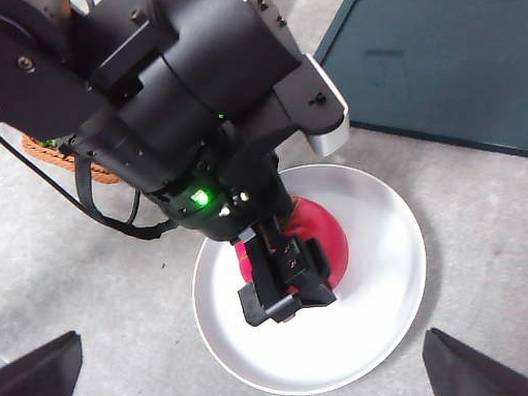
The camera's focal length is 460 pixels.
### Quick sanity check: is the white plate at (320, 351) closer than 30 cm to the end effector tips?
Yes

